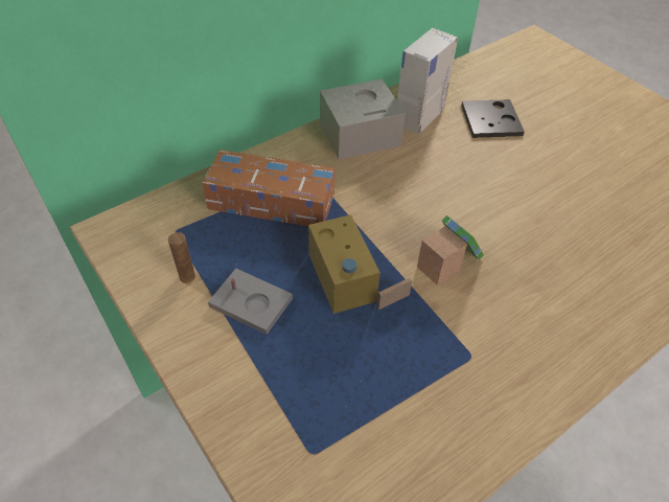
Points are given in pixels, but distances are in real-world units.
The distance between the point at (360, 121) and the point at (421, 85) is 12.7 cm.
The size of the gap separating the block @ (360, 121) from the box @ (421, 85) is 1.3 cm.
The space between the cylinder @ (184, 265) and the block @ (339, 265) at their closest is 17.2 cm.
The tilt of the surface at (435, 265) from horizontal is 90°.
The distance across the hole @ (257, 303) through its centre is 3.5 cm.
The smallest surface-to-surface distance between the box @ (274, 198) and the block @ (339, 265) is 4.3 cm.
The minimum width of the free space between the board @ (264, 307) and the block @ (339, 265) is 4.7 cm.
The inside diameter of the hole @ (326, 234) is 2.3 cm.
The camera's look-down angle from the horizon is 50°.
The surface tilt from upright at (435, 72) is 0°.
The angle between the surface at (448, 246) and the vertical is 90°.
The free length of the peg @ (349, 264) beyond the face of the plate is 0.8 cm.
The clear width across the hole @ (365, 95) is 3.8 cm.
